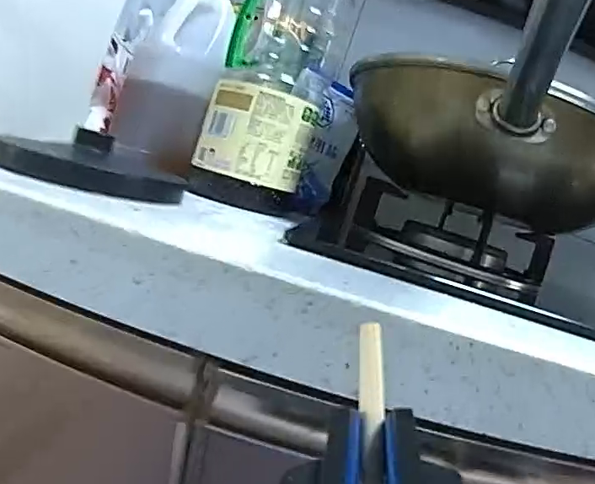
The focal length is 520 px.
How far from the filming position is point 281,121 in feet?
1.46

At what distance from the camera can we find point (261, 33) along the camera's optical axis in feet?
1.49

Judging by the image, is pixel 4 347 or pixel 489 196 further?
pixel 489 196

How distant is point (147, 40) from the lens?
20.65 inches

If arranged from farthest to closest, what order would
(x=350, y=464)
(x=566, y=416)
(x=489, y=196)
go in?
(x=489, y=196)
(x=566, y=416)
(x=350, y=464)

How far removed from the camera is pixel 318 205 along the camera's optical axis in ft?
2.00

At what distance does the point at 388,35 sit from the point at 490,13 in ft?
0.54

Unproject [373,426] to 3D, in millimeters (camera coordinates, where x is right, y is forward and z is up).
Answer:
(17, 115, -43)

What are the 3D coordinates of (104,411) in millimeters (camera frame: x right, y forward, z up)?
(-101, 242, -83)

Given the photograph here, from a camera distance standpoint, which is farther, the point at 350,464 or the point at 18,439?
the point at 18,439

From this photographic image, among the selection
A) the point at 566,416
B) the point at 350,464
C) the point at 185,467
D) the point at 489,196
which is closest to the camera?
the point at 350,464

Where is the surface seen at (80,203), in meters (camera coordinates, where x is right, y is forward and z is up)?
(-0.109, 0.242, 0.020)

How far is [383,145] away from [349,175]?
0.13 metres

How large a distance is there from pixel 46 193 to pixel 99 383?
9.8 cm

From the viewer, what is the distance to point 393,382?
212 mm

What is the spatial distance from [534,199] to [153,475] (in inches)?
14.92

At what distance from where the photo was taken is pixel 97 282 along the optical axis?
227 millimetres

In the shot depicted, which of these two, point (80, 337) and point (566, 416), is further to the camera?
point (80, 337)

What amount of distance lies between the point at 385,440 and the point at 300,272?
125 mm

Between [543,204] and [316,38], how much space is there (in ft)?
0.85

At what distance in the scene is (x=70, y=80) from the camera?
1.356ft

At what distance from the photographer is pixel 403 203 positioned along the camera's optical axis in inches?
22.55

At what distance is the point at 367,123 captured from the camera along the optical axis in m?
0.48
